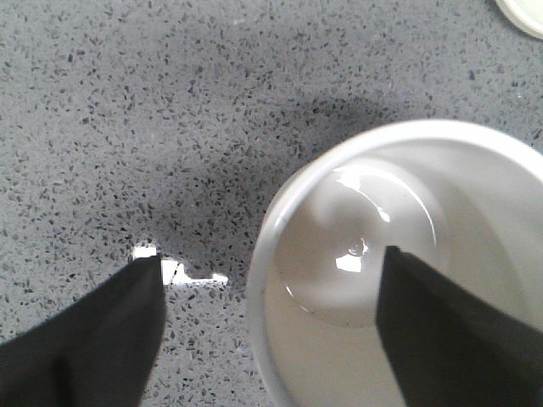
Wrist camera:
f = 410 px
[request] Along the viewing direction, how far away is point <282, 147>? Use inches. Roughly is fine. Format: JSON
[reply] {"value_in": 7}
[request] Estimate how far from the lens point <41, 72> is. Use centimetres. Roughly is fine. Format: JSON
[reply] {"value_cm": 18}
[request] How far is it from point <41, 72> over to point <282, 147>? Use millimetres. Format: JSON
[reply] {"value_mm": 111}
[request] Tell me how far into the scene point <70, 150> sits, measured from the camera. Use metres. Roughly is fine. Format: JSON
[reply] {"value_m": 0.19}
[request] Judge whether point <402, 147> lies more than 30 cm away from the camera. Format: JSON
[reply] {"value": false}
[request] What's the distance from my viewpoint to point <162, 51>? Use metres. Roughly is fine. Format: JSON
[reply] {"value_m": 0.19}
